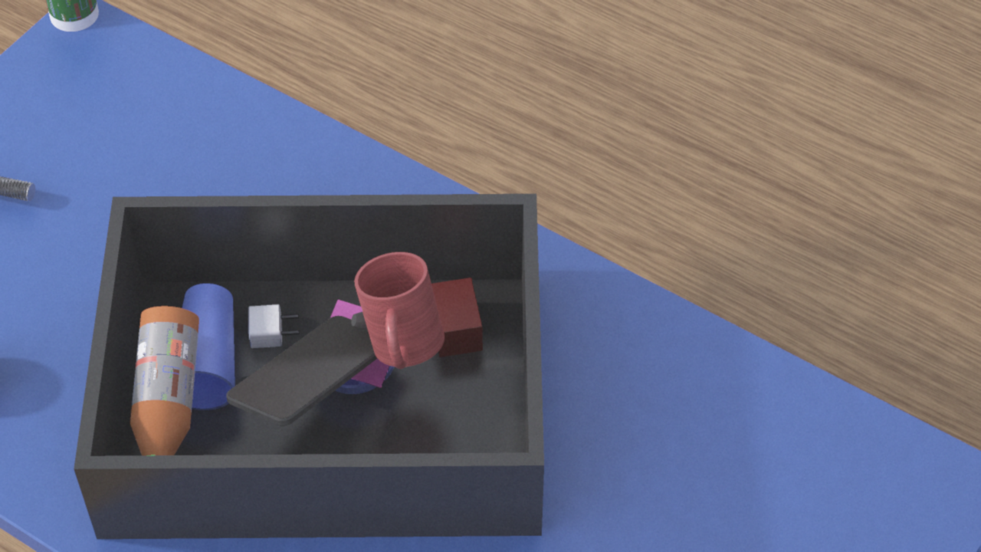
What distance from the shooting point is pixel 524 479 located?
1.674m

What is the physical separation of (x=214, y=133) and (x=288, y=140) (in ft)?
0.261

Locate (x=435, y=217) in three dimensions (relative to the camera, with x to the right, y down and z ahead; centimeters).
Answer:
(-5.2, -5.6, 184.4)

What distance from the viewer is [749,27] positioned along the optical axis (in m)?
3.081

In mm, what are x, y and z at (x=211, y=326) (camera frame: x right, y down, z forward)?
(-260, 48, 1815)

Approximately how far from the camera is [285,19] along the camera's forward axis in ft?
10.153

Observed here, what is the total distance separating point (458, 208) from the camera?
183.4 cm

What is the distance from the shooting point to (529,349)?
68.05 inches

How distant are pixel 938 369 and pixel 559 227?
575mm

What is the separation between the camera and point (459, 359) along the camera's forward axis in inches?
73.39

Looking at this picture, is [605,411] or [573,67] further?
[573,67]

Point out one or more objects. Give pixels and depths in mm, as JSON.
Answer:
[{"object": "charger", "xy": [267, 326], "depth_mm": 1858}, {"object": "cup", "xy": [212, 345], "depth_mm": 1801}]

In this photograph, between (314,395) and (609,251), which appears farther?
(609,251)

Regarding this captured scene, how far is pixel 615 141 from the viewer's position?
293.7 centimetres

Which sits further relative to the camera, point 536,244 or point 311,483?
point 536,244

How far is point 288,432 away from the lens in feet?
5.955

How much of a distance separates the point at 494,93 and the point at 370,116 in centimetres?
19.5

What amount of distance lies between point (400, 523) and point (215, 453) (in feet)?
0.642
